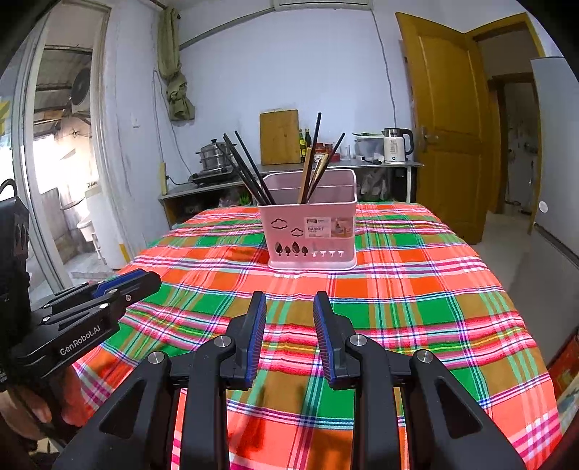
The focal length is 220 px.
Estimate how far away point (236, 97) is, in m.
1.534
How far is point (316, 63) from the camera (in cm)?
136.5
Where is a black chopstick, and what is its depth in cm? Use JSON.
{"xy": [314, 183], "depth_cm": 31.1}
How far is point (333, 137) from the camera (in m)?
1.630
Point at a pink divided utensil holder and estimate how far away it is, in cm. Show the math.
Position in the image: (312, 235)
Edges: (261, 220), (355, 219)
Span in pixels = √((355 - 261)² + (220 - 219)²) = 94 px
Physical span ≈ 13.9 cm
Depth = focal length · physical span / span in pixels = 220 · 13.9 / 94 = 32.5 cm
